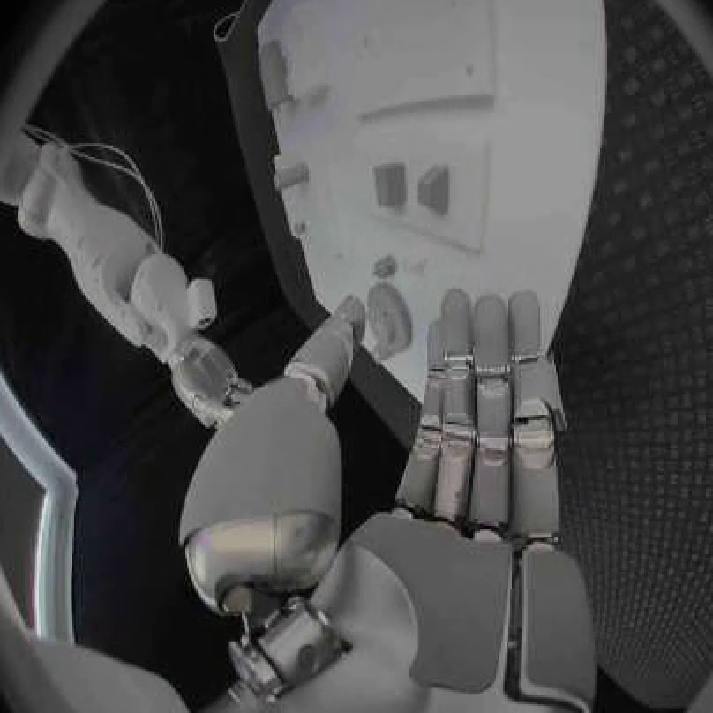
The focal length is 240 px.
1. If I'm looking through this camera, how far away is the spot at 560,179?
7.1 centimeters
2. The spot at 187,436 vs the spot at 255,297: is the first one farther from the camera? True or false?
false
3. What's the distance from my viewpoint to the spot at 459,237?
12.5 centimeters
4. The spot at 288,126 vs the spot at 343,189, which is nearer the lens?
the spot at 343,189
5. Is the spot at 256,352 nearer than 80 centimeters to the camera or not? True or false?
false
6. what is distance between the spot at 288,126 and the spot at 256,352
129.5 centimeters
